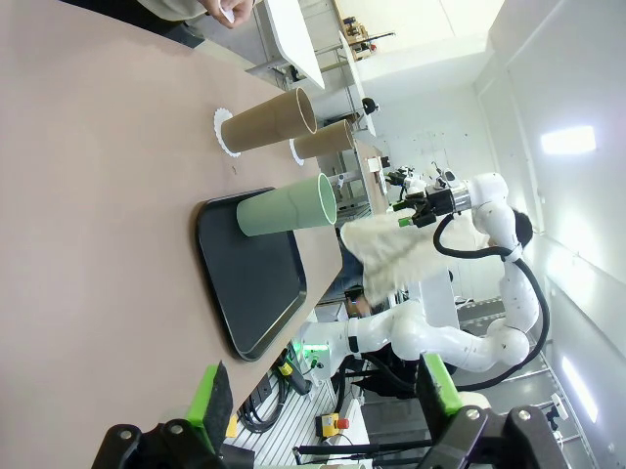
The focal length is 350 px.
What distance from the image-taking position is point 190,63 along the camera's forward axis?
54.5 cm

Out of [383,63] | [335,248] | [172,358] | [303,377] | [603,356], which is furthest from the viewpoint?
[383,63]

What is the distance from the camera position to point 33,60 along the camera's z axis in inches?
9.95

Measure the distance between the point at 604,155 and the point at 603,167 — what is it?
4.09 inches

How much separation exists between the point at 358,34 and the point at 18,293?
15.794 feet

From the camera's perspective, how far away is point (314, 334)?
108.4 centimetres

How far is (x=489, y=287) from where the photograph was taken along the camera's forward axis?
5.038m

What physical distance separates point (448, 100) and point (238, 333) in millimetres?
5206

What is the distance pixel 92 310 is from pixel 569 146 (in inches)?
139.60

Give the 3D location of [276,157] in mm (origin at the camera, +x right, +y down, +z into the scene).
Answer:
(-81, -190, 838)

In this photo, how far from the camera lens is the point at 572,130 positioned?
2.442 metres

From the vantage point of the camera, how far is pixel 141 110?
0.418m

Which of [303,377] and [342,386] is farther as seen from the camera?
[342,386]

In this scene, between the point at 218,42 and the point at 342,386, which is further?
the point at 218,42

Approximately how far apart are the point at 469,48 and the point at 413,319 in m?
3.741

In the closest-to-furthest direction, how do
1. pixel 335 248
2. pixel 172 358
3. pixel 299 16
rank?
pixel 172 358
pixel 335 248
pixel 299 16

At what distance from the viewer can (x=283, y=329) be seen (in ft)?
2.173

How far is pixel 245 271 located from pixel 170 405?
10.90 inches

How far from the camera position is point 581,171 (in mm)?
2468

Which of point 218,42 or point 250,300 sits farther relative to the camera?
point 218,42

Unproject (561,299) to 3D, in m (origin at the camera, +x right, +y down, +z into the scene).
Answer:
(2.897, 0.721, 3.324)

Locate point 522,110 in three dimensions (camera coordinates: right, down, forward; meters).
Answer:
(2.436, -1.445, 3.386)

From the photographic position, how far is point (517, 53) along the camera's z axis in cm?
301.5
